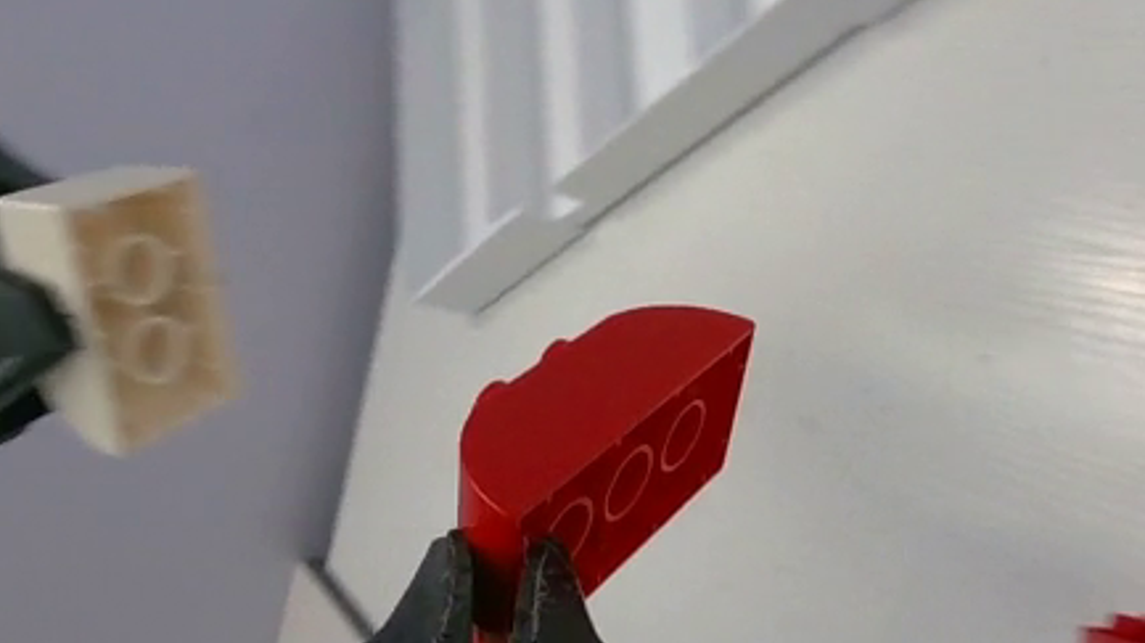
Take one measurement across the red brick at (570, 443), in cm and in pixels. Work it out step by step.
True size ~ 3.4 cm
Endpoints: (508, 379), (655, 532)
Apparent size = sqrt((655 - 508)**2 + (532 - 379)**2) = 212 px
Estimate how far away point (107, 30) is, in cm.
66.5
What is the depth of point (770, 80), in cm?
41.3
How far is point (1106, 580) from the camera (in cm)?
28.6
